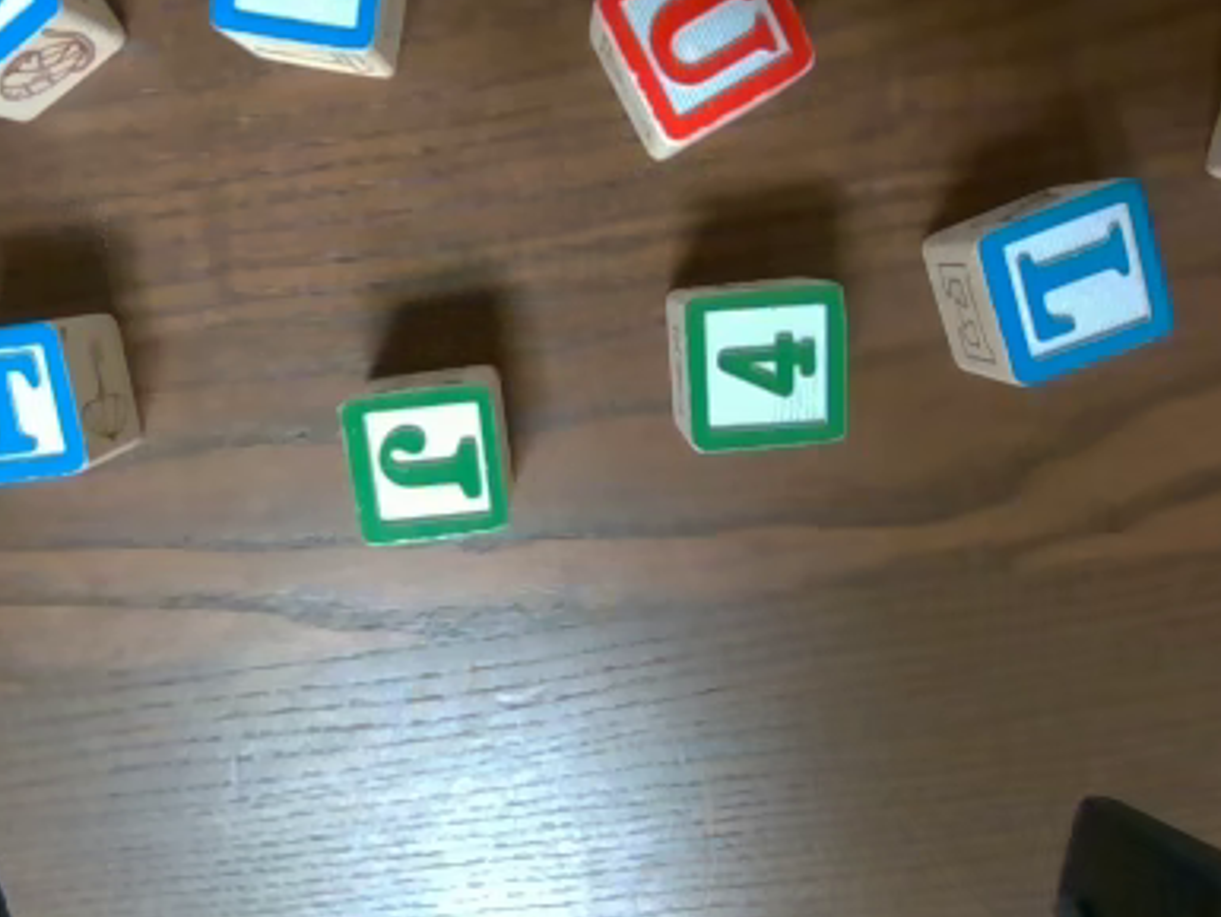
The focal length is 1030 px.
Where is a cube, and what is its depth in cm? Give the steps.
Pixel: (1044, 271)
Opposite edges: (1024, 202), (1079, 367)
Apparent span = √((1079 - 1024)² + (367 - 202)²) = 174 px
Real span ≈ 3.3 cm
Distance = focal length × real span / apparent span = 1030 × 3.3 / 174 = 19.5 cm
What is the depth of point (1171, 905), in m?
0.08
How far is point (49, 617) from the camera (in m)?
0.25
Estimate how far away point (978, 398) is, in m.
0.23
